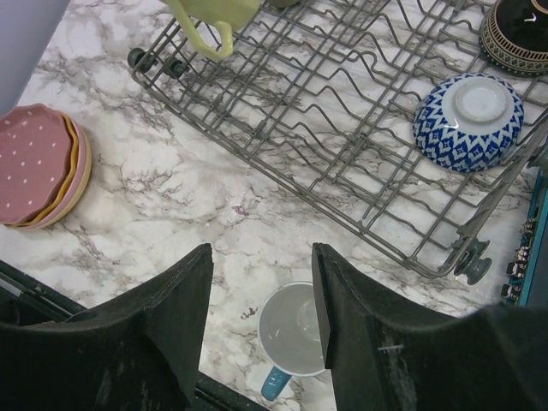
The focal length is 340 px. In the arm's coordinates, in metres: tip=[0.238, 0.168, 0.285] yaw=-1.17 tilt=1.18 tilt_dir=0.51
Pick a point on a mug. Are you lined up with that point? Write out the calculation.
Mug: at (297, 360)
Going straight down, the gripper lands at: (333, 287)
Offset right in the image: about -0.027 m
Offset up in the image: about -0.069 m
Image right, in the arm's axes = (cos(yaw), sin(yaw)) = (cos(-1.17), sin(-1.17)) = (0.390, -0.921)
Image up, in the arm's axes = (-sin(yaw), cos(yaw)) = (0.921, 0.390)
Move = offset right * image right + offset up * image up = -0.027 * (0.390, -0.921) + (-0.069) * (0.921, 0.390) = (-0.074, -0.002) m
Goal = tip + move = (0.238, 0.168) + (-0.074, -0.002) = (0.164, 0.166) m
Distance to move = sqrt((-0.074)^2 + (-0.002)^2) = 0.074 m
Lined up (within 0.02 m)? 0.074 >= 0.02, so no
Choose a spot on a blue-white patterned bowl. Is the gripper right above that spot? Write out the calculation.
Blue-white patterned bowl: at (468, 122)
Going straight down, the gripper lands at: (333, 287)
Offset right in the image: about 0.158 m
Offset up in the image: about 0.160 m
Image right, in the arm's axes = (cos(yaw), sin(yaw)) = (cos(-1.17), sin(-1.17)) = (0.390, -0.921)
Image up, in the arm's axes = (-sin(yaw), cos(yaw)) = (0.921, 0.390)
Move = offset right * image right + offset up * image up = 0.158 * (0.390, -0.921) + 0.160 * (0.921, 0.390) = (0.209, -0.083) m
Goal = tip + move = (0.238, 0.168) + (0.209, -0.083) = (0.447, 0.085) m
Distance to move = sqrt(0.209^2 + (-0.083)^2) = 0.225 m
Lined up (within 0.02 m)? 0.225 >= 0.02, so no
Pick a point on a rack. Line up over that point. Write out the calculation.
Rack: at (324, 80)
Going straight down, the gripper lands at: (333, 287)
Offset right in the image: about 0.005 m (as if seen from straight overhead; perspective puts the point's pixel left of the landing spot)
Offset up in the image: about 0.281 m
Image right, in the arm's axes = (cos(yaw), sin(yaw)) = (cos(-1.17), sin(-1.17)) = (0.390, -0.921)
Image up, in the arm's axes = (-sin(yaw), cos(yaw)) = (0.921, 0.390)
Move = offset right * image right + offset up * image up = 0.005 * (0.390, -0.921) + 0.281 * (0.921, 0.390) = (0.261, 0.105) m
Goal = tip + move = (0.238, 0.168) + (0.261, 0.105) = (0.499, 0.273) m
Distance to move = sqrt(0.261^2 + 0.105^2) = 0.281 m
Lined up to begin with (within 0.02 m)? 0.281 >= 0.02, so no
